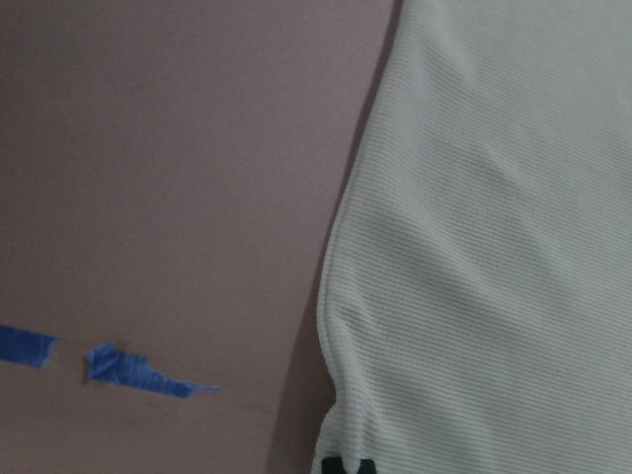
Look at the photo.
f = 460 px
**Question:** Find the distance between the spot at pixel <375, 337> and the camera. (Unit: meters) Format: JSON
**Answer:** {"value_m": 0.177}

**Question:** the depth at the spot at pixel <614, 279>? (Unit: meters) Format: JSON
**Answer:** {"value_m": 0.217}

**Question:** Tell me: the spot at pixel <161, 162> or the spot at pixel <596, 253>, which is nearer the camera? Format: JSON
**Answer:** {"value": "spot at pixel <161, 162>"}

**Question:** Looking at this photo, what's the depth of the spot at pixel <340, 179>? (Unit: meters) Format: JSON
**Answer:** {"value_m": 0.180}

**Question:** Is the camera closer to the spot at pixel <550, 438> than to the spot at pixel <284, 327>? Format: JSON
**Answer:** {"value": false}

**Question:** How far is the spot at pixel <284, 327> away from the spot at pixel <375, 337>? (Unit: meters) Format: JSON
**Answer:** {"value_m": 0.036}

